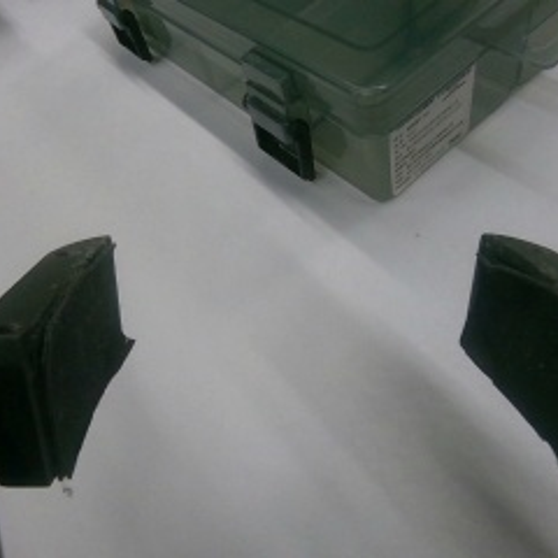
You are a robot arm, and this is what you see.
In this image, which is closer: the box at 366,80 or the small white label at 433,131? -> the box
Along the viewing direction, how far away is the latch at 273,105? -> ~15.6 centimeters
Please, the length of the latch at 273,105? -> ~3.9 centimeters
